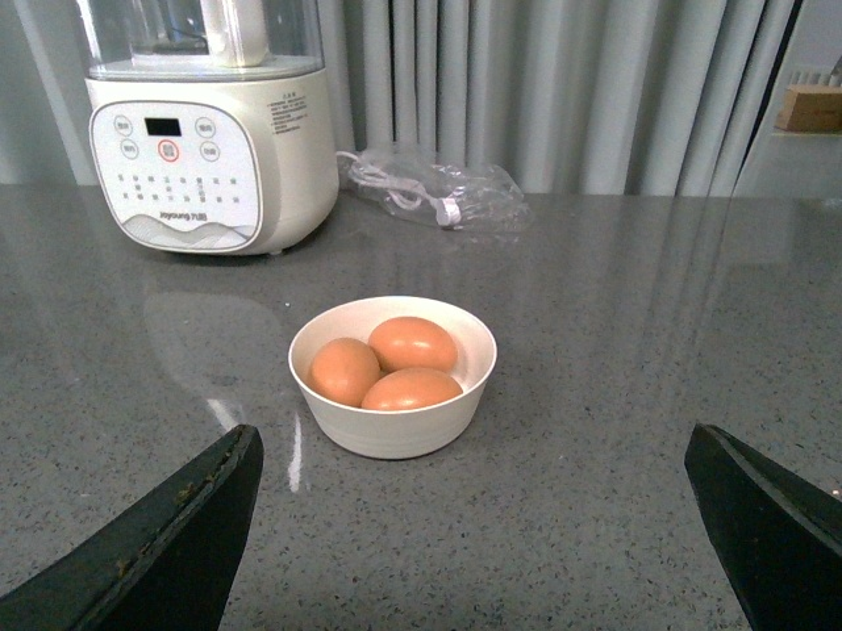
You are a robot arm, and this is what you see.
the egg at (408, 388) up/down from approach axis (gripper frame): 9.9 centimetres down
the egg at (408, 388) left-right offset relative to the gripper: 1.6 centimetres to the left
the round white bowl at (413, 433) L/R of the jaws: left
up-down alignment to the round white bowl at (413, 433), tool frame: 11.6 centimetres down
